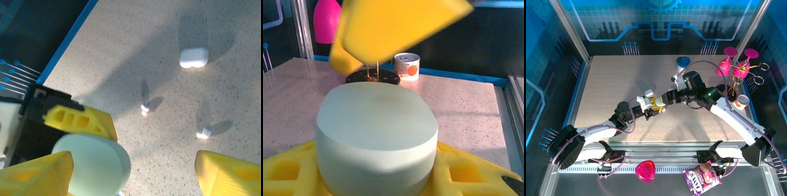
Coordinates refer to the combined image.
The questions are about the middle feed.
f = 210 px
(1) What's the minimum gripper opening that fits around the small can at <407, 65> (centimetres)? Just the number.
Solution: 6.9
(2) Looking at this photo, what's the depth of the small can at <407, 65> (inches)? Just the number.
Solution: 23.7
